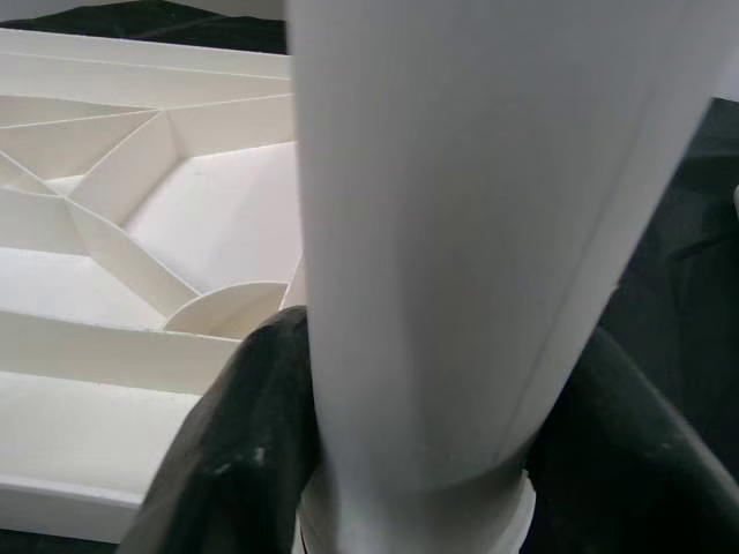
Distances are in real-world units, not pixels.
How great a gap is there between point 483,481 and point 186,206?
0.817 ft

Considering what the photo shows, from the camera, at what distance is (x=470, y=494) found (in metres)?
0.064

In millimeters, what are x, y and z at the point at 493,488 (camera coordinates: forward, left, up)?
(66, -17, -31)

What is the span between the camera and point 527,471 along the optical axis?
68mm

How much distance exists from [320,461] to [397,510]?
13mm

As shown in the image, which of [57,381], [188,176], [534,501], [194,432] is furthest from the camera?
[188,176]

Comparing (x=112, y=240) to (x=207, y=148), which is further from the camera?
(x=207, y=148)

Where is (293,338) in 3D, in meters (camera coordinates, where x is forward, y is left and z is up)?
(0.067, 0.011, -0.010)

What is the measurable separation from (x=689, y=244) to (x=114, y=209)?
330 mm

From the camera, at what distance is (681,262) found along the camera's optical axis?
0.263m

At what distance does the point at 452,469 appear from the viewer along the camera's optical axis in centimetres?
6.0

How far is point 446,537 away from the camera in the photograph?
0.069 m

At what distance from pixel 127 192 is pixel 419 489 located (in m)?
0.257

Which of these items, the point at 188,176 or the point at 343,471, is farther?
the point at 188,176

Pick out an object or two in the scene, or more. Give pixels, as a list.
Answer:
- leg (461, 208)

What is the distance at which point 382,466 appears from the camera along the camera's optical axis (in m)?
0.061

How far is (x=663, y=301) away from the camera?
9.35 inches

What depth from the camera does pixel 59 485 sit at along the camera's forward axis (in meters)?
0.120
